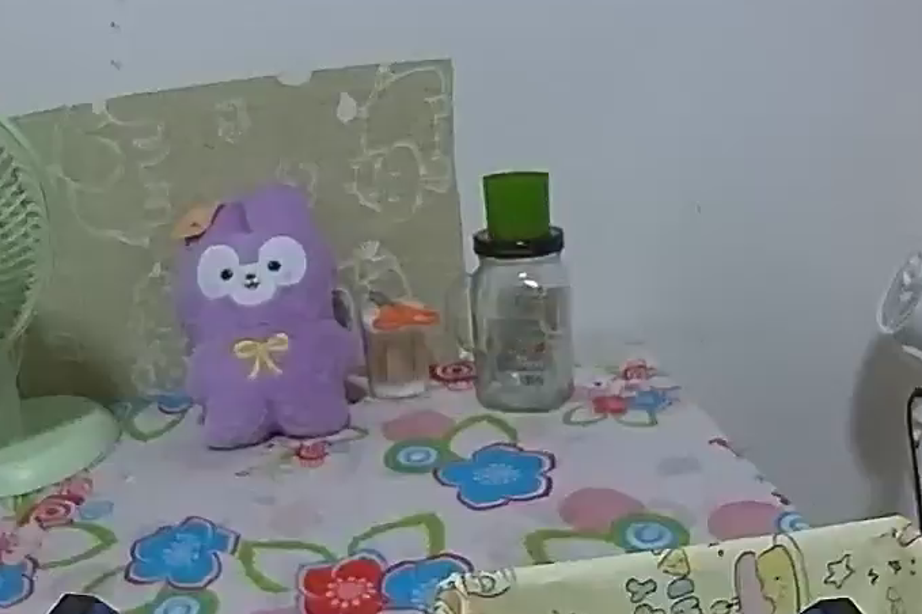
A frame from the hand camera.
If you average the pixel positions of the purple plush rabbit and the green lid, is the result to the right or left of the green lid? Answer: left
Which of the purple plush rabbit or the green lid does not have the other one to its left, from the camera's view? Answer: the purple plush rabbit
